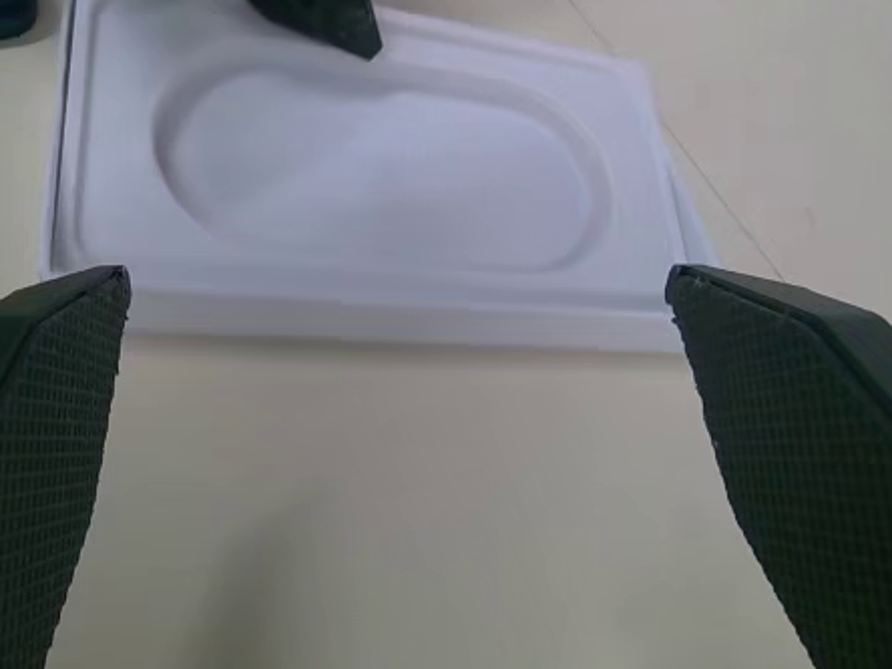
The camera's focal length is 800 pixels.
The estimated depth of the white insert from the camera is 0.213 m.
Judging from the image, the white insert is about 0.178 m long.
